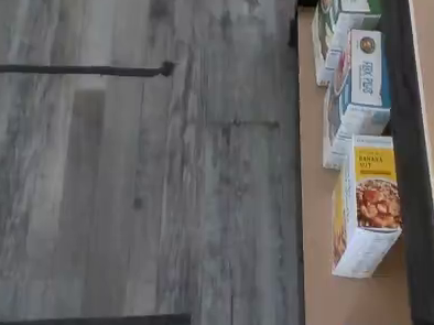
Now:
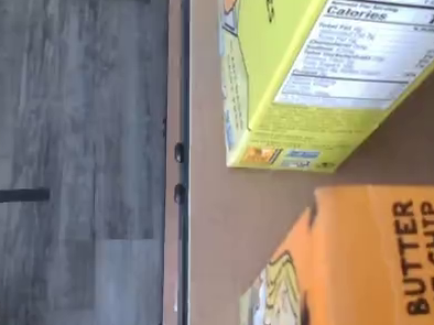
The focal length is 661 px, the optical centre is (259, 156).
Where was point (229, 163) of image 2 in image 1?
out of view
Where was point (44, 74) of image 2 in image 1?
[183, 200]
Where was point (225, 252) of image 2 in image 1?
out of view
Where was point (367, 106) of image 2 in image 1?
out of view
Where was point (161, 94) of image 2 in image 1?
[292, 216]
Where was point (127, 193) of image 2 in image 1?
[263, 318]
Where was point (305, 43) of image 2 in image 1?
out of view
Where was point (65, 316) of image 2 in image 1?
out of view
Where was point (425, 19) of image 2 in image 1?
out of view
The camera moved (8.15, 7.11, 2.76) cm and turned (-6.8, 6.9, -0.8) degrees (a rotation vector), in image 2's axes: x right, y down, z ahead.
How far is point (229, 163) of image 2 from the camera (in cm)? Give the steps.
In image 1: out of view, so can't triangulate
Depth ~ 28.2 cm
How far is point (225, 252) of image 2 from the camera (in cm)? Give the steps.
In image 1: out of view, so can't triangulate
Depth ~ 27.5 cm
